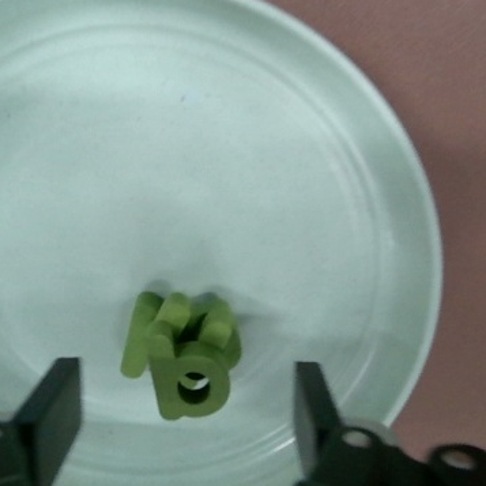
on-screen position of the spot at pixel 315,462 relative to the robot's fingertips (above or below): Below.
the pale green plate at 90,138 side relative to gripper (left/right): Left.
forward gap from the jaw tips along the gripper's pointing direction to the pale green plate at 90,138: 1.8 cm.
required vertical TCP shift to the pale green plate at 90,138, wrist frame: Up 8.1 cm.
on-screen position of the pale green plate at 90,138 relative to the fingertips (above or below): Above.
